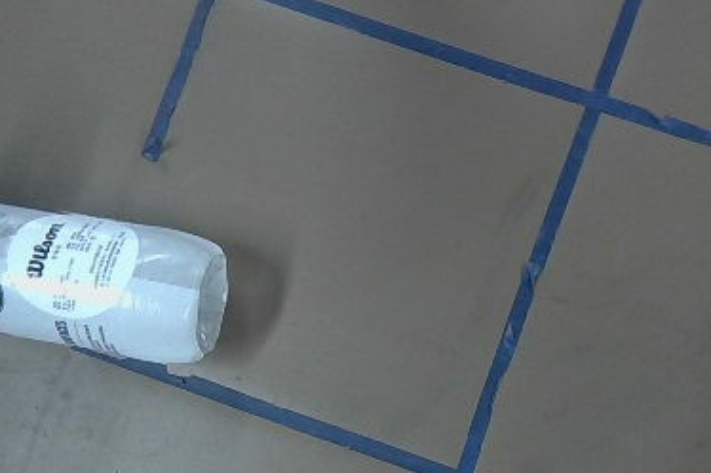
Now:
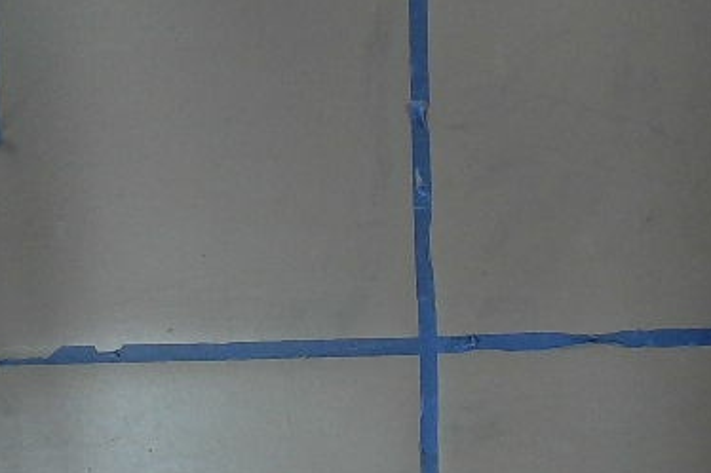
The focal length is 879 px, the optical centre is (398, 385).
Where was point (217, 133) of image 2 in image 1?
[348, 225]
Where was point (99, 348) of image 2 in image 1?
[170, 370]
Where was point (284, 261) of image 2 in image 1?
[363, 356]
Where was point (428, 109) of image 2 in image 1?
[540, 275]
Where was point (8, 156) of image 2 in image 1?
[160, 173]
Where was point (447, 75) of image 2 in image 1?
[568, 251]
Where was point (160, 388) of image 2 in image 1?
[209, 426]
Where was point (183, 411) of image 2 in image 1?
[221, 454]
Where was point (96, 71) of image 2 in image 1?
[264, 131]
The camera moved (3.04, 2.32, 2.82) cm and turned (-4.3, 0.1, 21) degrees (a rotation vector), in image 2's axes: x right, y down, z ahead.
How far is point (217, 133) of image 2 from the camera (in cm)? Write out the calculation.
Match in image 1: (348, 225)
Lens distortion: small
Corrected for the turn = (348, 225) rotated by (4.3, -0.1, -21) degrees = (279, 187)
Shift in x = 279 - 217 = 62 px
Pixels from centre = 279 - 398 = -119 px
Depth = (focal length × move right - pixels from centre × move ahead) / shift = (879 × 3.04 - (-119) × 2.82) / 62 = (2672.16 - (-335.58)) / 62 = 3007.74 / 62 = 48.5 cm
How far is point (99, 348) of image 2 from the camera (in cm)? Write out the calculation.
Match in image 1: (170, 370)
Lens distortion: small
Corrected for the turn = (170, 370) rotated by (4.3, -0.1, -21) degrees = (166, 389)
Shift in x = 166 - 99 = 67 px
Pixels from centre = 166 - 398 = -232 px
Depth = (focal length × move right - pixels from centre × move ahead) / shift = (879 × 3.04 - (-232) × 2.82) / 67 = (2672.16 - (-654.24)) / 67 = 3326.4 / 67 = 49.6 cm
